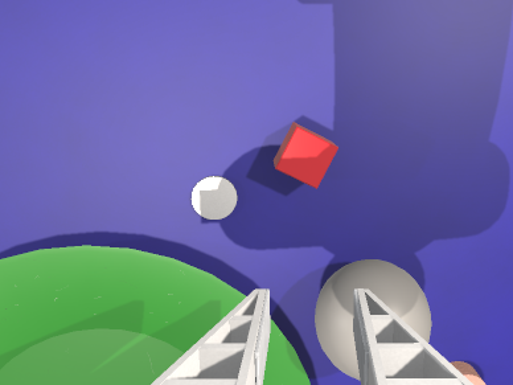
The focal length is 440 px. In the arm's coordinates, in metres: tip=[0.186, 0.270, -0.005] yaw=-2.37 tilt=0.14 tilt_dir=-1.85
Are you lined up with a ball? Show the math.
Ball: at (341, 302)
Spot straight below the gripper: (291, 223)
Error right in the image: about 0.019 m
Error up in the image: about -0.024 m
Image right, in the arm's axes = (cos(yaw), sin(yaw)) = (cos(-2.37), sin(-2.37)) = (-0.717, -0.697)
Image up, in the arm's axes = (-sin(yaw), cos(yaw)) = (0.697, -0.717)
Move = error right * image right + error up * image up = 0.019 * (-0.717, -0.697) + (-0.024) * (0.697, -0.717) = (-0.030, 0.004) m
New position = tip + move = (0.186, 0.270) + (-0.030, 0.004) = (0.156, 0.274) m
Distance to move = sqrt((-0.030)^2 + 0.004^2) = 0.030 m
Lined up (within 0.02 m)? 0.030 >= 0.02, so no
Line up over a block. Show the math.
Block: at (304, 155)
Spot straight below the gripper: (291, 223)
Error right in the image: about 0.006 m
Error up in the image: about 0.040 m
Image right, in the arm's axes = (cos(yaw), sin(yaw)) = (cos(-2.37), sin(-2.37)) = (-0.717, -0.697)
Image up, in the arm's axes = (-sin(yaw), cos(yaw)) = (0.697, -0.717)
Move = error right * image right + error up * image up = 0.006 * (-0.717, -0.697) + 0.040 * (0.697, -0.717) = (0.024, -0.033) m
New position = tip + move = (0.186, 0.270) + (0.024, -0.033) = (0.210, 0.237) m
Distance to move = sqrt(0.024^2 + (-0.033)^2) = 0.041 m
Lined up already (within 0.02 m)? 0.041 >= 0.02, so no
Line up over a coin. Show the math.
Coin: at (214, 197)
Spot straight below the gripper: (291, 223)
Error right in the image: about -0.039 m
Error up in the image: about 0.016 m
Image right, in the arm's axes = (cos(yaw), sin(yaw)) = (cos(-2.37), sin(-2.37)) = (-0.717, -0.697)
Image up, in the arm's axes = (-sin(yaw), cos(yaw)) = (0.697, -0.717)
Move = error right * image right + error up * image up = -0.039 * (-0.717, -0.697) + 0.016 * (0.697, -0.717) = (0.039, 0.016) m
New position = tip + move = (0.186, 0.270) + (0.039, 0.016) = (0.225, 0.286) m
Distance to move = sqrt(0.039^2 + 0.016^2) = 0.042 m
Lined up already (within 0.02 m)? 0.042 >= 0.02, so no
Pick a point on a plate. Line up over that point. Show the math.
Plate: at (66, 361)
Spot straight below the gripper: (291, 223)
Error right in the image: about -0.117 m
Error up in the image: about -0.067 m
Image right, in the arm's axes = (cos(yaw), sin(yaw)) = (cos(-2.37), sin(-2.37)) = (-0.717, -0.697)
Image up, in the arm's axes = (-sin(yaw), cos(yaw)) = (0.697, -0.717)
Move = error right * image right + error up * image up = -0.117 * (-0.717, -0.697) + (-0.067) * (0.697, -0.717) = (0.037, 0.130) m
New position = tip + move = (0.186, 0.270) + (0.037, 0.130) = (0.223, 0.400) m
Distance to move = sqrt(0.037^2 + 0.130^2) = 0.135 m
Lined up already (within 0.02 m)? 0.135 >= 0.02, so no
